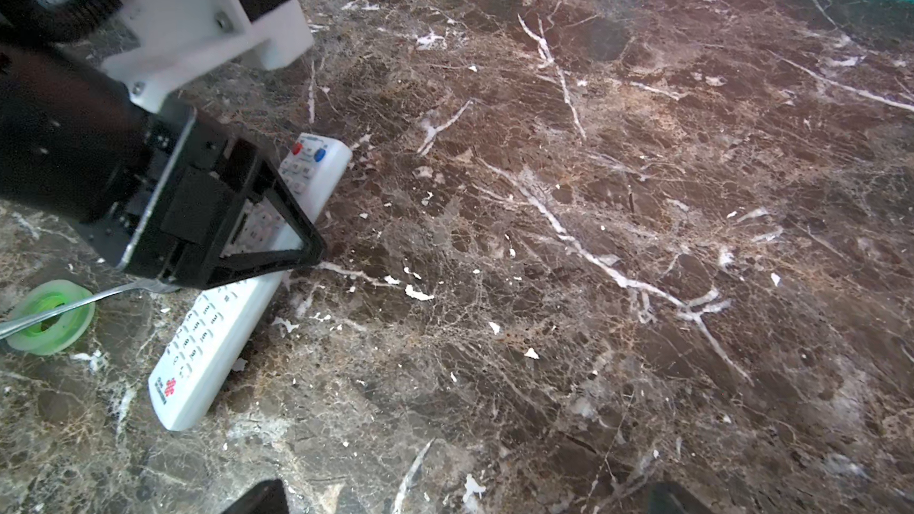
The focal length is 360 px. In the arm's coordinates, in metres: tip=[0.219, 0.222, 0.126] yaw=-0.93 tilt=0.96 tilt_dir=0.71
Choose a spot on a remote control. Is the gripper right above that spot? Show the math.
Remote control: at (189, 373)
Going straight down, the gripper lands at: (481, 499)
Error right in the picture: about -0.165 m
Error up in the picture: about 0.062 m
Picture right, in the arm's axes = (cos(yaw), sin(yaw)) = (cos(-0.93), sin(-0.93)) = (0.598, -0.802)
Picture up, in the arm's axes = (-sin(yaw), cos(yaw)) = (0.802, 0.598)
Move = error right * picture right + error up * picture up = -0.165 * (0.598, -0.802) + 0.062 * (0.802, 0.598) = (-0.049, 0.169) m
Goal = tip + move = (0.219, 0.222) + (-0.049, 0.169) = (0.170, 0.391) m
Length of the move = sqrt((-0.049)^2 + 0.169^2) = 0.176 m
Lined up (within 0.02 m)? 0.176 >= 0.02, so no
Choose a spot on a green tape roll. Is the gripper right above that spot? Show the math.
Green tape roll: at (46, 338)
Going straight down, the gripper lands at: (481, 499)
Error right in the picture: about -0.301 m
Error up in the picture: about 0.096 m
Picture right, in the arm's axes = (cos(yaw), sin(yaw)) = (cos(-0.93), sin(-0.93)) = (0.598, -0.802)
Picture up, in the arm's axes = (-sin(yaw), cos(yaw)) = (0.802, 0.598)
Move = error right * picture right + error up * picture up = -0.301 * (0.598, -0.802) + 0.096 * (0.802, 0.598) = (-0.103, 0.299) m
Goal = tip + move = (0.219, 0.222) + (-0.103, 0.299) = (0.116, 0.521) m
Length of the move = sqrt((-0.103)^2 + 0.299^2) = 0.316 m
Lined up (within 0.02 m)? 0.316 >= 0.02, so no
